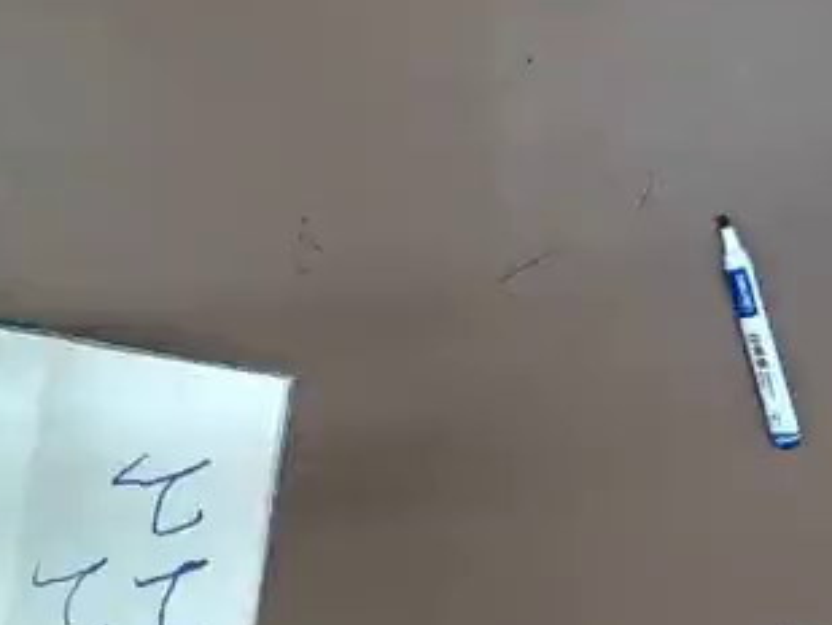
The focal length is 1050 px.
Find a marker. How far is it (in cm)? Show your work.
Pixel: (739, 268)
Edges: (723, 215), (789, 449)
Size in the image = √((789 - 723)² + (449 - 215)²) = 243 px
True size ≈ 13.7 cm
Depth = focal length · true size / size in the image = 1050 · 13.7 / 243 = 59.2 cm
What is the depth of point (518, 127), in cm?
58.3
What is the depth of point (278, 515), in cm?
60.9
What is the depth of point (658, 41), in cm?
57.7
